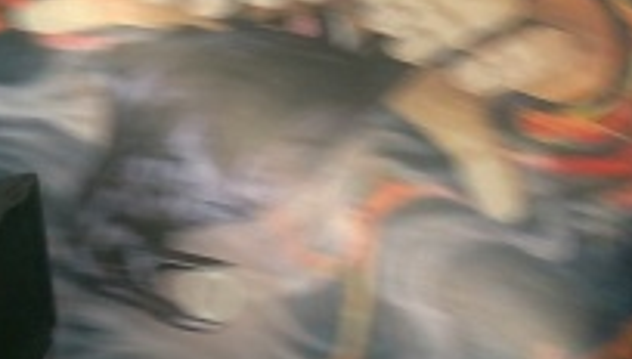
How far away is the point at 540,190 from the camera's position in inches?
4.09

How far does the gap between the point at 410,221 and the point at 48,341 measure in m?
0.054

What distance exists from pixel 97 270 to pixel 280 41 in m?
0.046

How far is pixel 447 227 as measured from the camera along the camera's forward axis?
0.334ft

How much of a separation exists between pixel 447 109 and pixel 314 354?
0.044 meters

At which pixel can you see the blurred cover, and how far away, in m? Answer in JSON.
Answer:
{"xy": [357, 100], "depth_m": 0.108}

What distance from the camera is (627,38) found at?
113mm

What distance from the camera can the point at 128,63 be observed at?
109 mm

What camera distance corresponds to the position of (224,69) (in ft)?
0.359

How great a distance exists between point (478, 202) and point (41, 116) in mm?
69

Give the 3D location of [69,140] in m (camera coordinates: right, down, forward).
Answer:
(-0.038, -0.006, 0.105)

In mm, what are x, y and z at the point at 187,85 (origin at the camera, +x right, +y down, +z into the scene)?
(-21, -15, 108)

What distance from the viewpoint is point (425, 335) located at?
0.096 m

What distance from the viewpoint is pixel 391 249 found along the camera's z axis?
0.330 ft

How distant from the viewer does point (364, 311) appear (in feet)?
0.319
